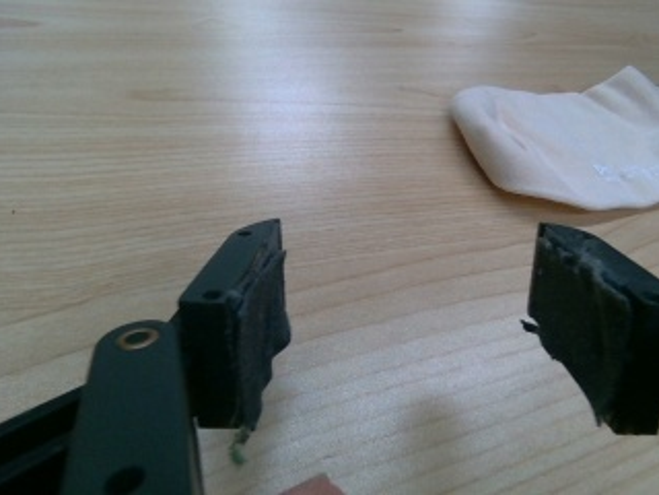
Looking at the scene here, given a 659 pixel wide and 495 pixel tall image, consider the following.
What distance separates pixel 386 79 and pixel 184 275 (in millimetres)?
140

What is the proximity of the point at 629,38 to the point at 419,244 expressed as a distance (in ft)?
0.932

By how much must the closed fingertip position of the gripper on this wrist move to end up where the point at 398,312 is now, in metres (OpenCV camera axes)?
(0.002, 0.012, 0.020)

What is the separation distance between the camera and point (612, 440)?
11.6 cm

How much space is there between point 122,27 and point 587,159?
0.722 feet

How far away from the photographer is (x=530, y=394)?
121mm

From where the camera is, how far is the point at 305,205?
15.5cm

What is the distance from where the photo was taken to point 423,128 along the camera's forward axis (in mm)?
193

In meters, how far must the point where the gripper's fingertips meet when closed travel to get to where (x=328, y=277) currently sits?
0.031

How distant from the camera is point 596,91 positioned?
9.40 inches

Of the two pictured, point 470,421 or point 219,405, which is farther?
point 470,421

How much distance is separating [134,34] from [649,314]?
0.221 meters

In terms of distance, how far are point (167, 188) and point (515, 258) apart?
0.396 ft

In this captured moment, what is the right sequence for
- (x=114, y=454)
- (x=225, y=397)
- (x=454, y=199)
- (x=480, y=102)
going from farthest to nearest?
(x=480, y=102), (x=454, y=199), (x=225, y=397), (x=114, y=454)

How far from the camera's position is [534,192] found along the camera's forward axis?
0.172 meters

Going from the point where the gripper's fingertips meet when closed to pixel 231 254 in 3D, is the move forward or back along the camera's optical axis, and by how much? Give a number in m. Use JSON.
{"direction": "back", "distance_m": 0.029}

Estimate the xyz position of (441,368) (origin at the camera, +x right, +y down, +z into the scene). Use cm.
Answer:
(3.2, 3.4, 12.3)

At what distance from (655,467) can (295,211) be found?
0.420 ft

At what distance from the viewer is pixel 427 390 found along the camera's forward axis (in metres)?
0.118

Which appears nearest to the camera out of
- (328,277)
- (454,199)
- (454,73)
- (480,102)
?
(328,277)

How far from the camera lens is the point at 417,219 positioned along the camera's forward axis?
158 millimetres

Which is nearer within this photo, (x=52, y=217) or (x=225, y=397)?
(x=225, y=397)

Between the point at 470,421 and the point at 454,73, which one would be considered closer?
the point at 470,421

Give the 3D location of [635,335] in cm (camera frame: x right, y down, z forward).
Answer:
(4.7, 1.4, 6.5)

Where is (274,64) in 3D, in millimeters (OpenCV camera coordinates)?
(-25, -83, 207)

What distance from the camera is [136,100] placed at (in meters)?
0.176

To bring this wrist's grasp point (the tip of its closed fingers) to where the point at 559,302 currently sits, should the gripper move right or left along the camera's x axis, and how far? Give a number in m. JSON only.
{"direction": "right", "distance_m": 0.027}
